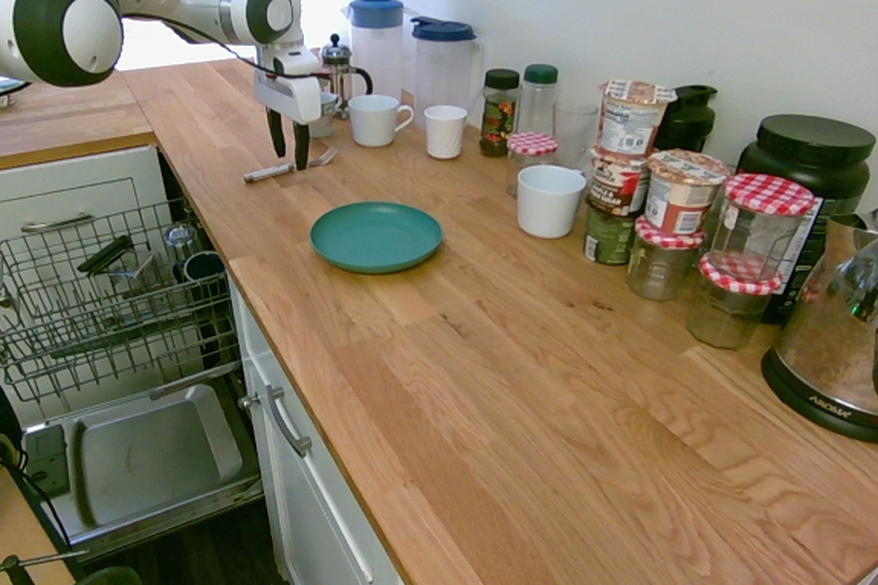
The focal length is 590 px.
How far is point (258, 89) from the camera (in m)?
1.107
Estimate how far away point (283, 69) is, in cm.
95.1
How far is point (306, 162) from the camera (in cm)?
107.7
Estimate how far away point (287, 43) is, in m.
0.971
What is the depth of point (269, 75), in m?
1.016
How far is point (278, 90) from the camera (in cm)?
102.9
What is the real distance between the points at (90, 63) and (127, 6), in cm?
15.1
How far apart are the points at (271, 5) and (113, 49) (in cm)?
36.9
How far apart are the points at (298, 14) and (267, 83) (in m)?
0.146
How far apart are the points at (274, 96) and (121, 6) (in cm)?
41.1
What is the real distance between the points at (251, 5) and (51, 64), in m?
0.397
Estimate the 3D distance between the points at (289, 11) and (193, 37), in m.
0.156
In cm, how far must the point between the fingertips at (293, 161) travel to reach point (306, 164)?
4.9
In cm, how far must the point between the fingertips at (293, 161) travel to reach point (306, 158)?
5.4
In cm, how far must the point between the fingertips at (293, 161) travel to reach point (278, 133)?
6.1
